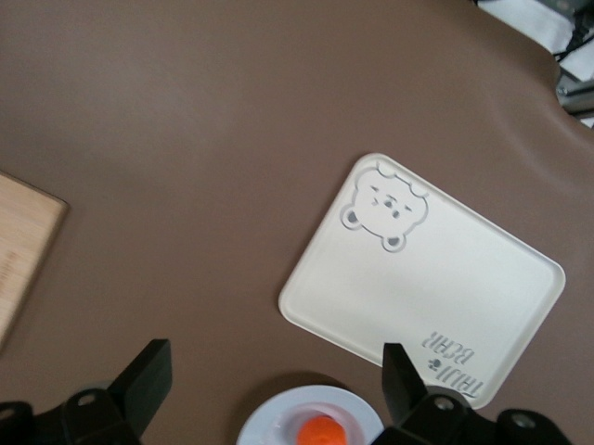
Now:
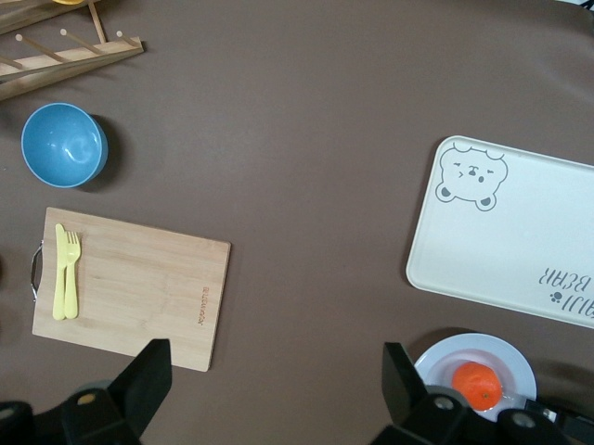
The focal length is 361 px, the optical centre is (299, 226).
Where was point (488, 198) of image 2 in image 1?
[397, 238]
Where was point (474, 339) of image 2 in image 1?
[333, 394]
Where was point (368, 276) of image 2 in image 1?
[233, 291]
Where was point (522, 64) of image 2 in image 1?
[476, 97]
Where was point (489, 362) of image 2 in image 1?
[344, 419]
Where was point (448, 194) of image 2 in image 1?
[355, 220]
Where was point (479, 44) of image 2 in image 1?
[439, 57]
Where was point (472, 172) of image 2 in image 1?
[388, 204]
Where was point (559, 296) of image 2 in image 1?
[437, 364]
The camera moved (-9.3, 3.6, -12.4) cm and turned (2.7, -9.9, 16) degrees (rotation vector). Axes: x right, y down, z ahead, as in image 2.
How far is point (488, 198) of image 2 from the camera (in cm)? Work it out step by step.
Match in image 1: (397, 238)
Lens distortion: small
With the camera's turn undone = (397, 238) rotated by (-2.7, 9.9, -16) degrees = (469, 218)
Shift in y = 218 - 198 = 20 px
Pixels from centre = 218 - 226 = -8 px
Depth = (focal length * move down - pixels from centre * move ahead) / shift = (361 * 3.6 - (-8) * (-12.4)) / 20 = (1299.6 - 99.2) / 20 = 1200.4 / 20 = 60.0 cm
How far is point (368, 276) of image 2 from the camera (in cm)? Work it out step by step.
Match in image 1: (233, 291)
Lens distortion: small
With the camera's turn undone = (233, 291) rotated by (-2.7, 9.9, -16) degrees = (318, 315)
Shift in x = 318 - 368 = -50 px
Pixels from centre = 318 - 299 = 19 px
Depth = (focal length * move right - pixels from centre * move ahead) / shift = (361 * (-9.3) - 19 * (-12.4)) / (-50) = (-3357.3 - (-235.6)) / (-50) = -3121.7 / (-50) = 62.4 cm
